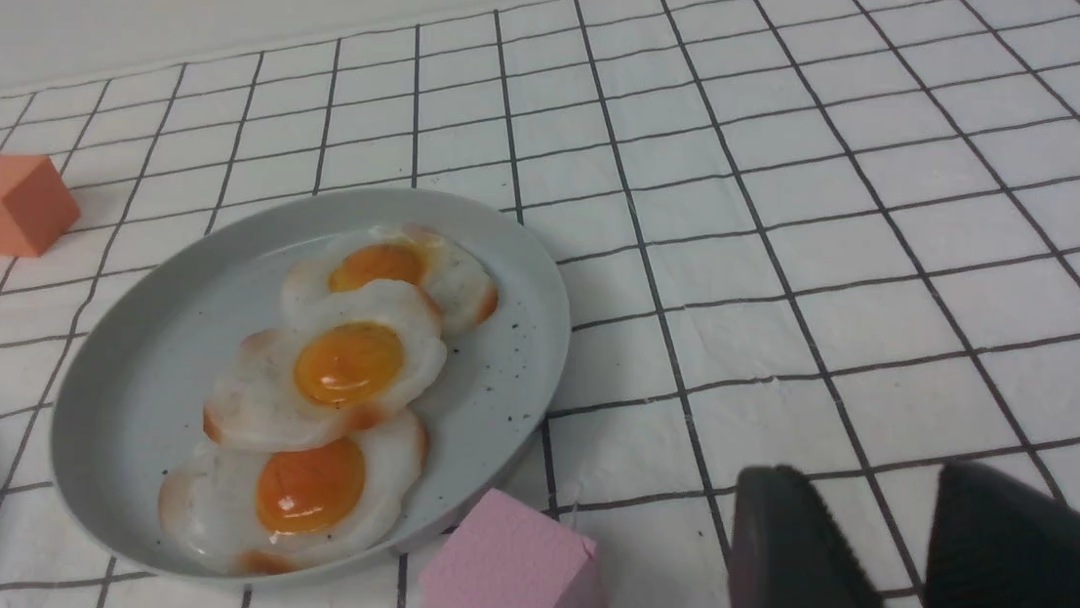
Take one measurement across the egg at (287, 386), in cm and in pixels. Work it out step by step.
Actual size ≈ 8.7 cm
Opposite edges: (204, 420), (440, 325)
Size in pixels = √((440 − 204)² + (420 − 325)²) = 254 px
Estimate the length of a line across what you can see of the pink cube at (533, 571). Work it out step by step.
Actual size ≈ 4.3 cm
Opposite edges: (422, 571), (599, 571)
Size in pixels = 599 − 422 = 177 px
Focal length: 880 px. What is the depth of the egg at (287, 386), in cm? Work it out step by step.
Depth = focal length × actual size / size in pixels = 880 × 8.7 / 254 = 30.1 cm
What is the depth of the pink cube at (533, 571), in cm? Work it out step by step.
Depth = focal length × actual size / size in pixels = 880 × 4.3 / 177 = 21.4 cm
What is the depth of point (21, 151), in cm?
50.9
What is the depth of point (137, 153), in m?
0.484
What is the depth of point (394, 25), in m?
0.543
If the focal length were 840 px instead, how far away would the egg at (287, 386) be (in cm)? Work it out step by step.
Depth = focal length × actual size / size in pixels = 840 × 8.7 / 254 = 28.8 cm
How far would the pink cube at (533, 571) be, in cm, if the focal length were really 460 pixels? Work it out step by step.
Depth = focal length × actual size / size in pixels = 460 × 4.3 / 177 = 11.2 cm
